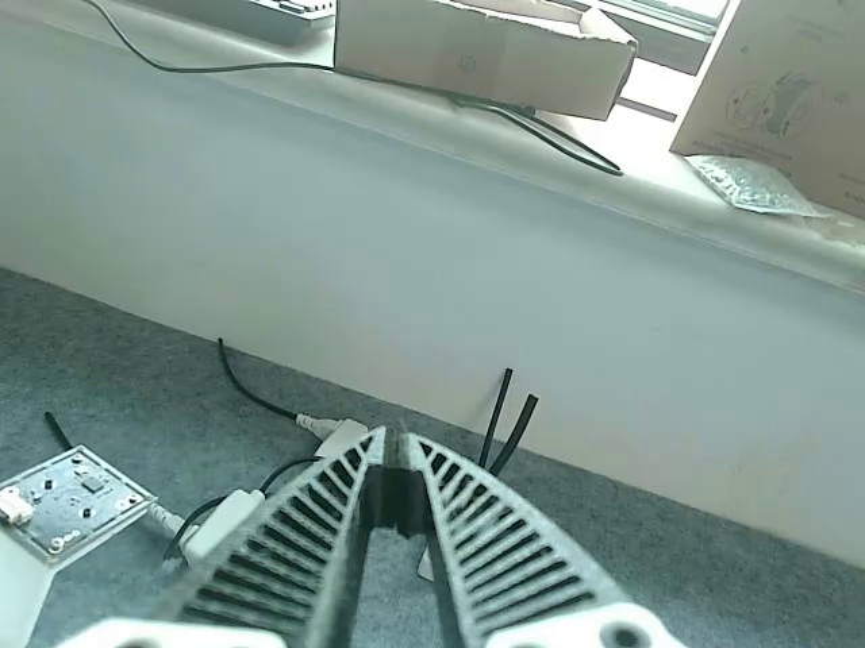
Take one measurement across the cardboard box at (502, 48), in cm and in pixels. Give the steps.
Physical size ~ 18.3 cm
Edge pixels: (337, 21), (629, 69)
Size in the image = sqrt((629 - 337)**2 + (69 - 21)**2) = 296 px
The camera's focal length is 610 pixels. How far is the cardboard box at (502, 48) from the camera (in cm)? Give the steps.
Depth = focal length * physical size / size in the image = 610 * 18.3 / 296 = 37.7 cm
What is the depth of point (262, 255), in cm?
49.1
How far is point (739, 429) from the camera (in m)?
0.477
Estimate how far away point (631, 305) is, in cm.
44.1
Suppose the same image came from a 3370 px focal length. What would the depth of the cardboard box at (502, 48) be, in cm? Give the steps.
Depth = focal length * physical size / size in the image = 3370 * 18.3 / 296 = 208.3 cm
